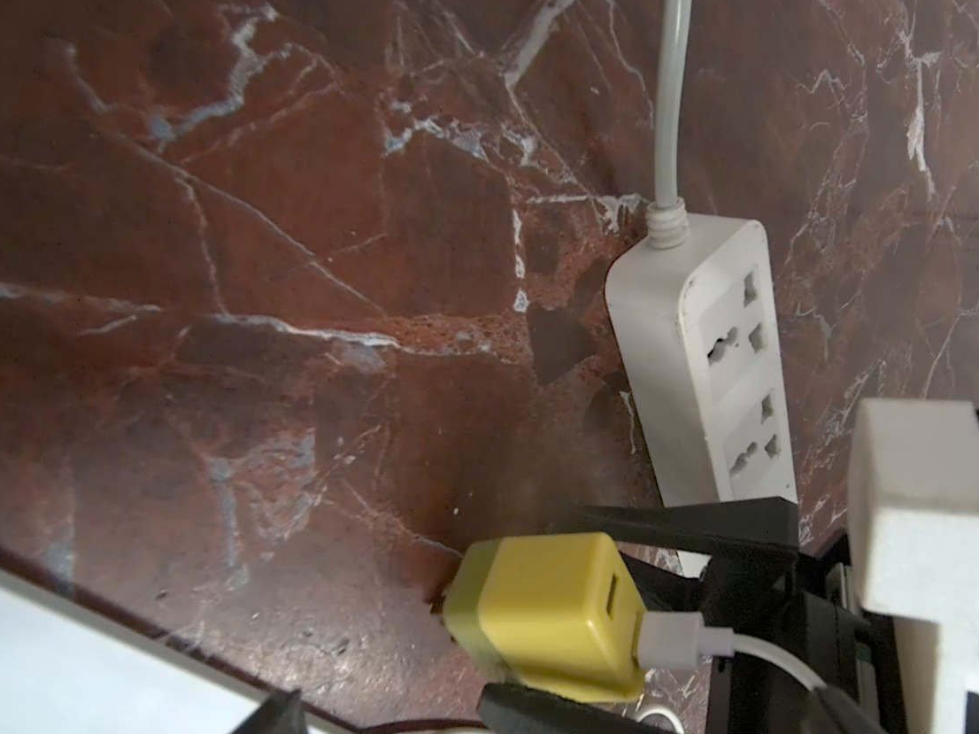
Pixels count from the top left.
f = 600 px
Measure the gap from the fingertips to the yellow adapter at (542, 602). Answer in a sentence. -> The distance from the fingertips to the yellow adapter at (542, 602) is 5.7 centimetres.
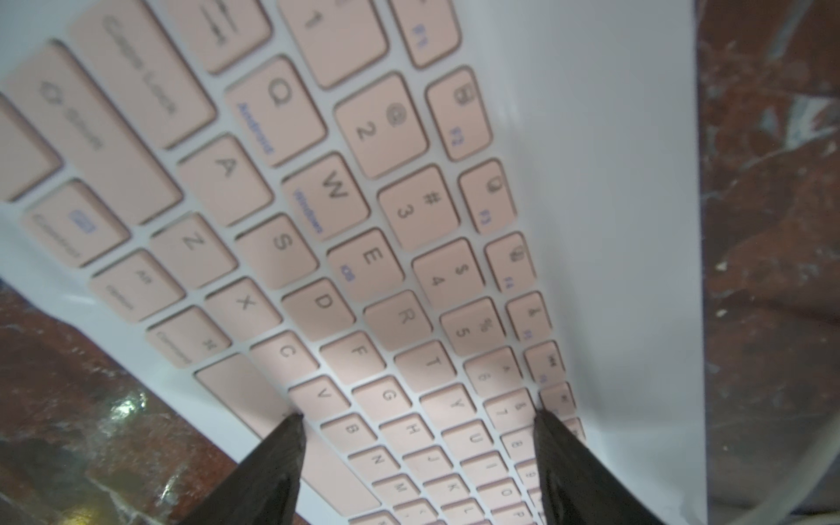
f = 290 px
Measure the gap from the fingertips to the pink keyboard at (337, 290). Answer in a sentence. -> The distance from the fingertips to the pink keyboard at (337, 290) is 5.4 centimetres.
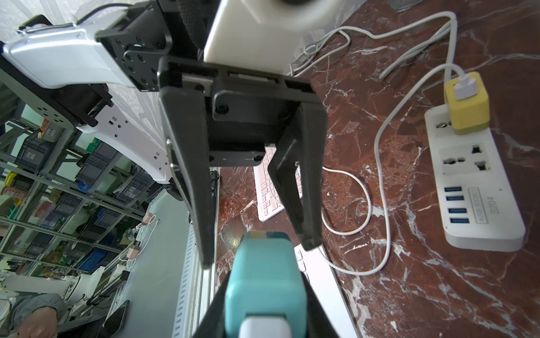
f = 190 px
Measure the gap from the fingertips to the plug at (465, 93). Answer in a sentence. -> The distance from the fingertips to the plug at (465, 93) is 24.1 centimetres.
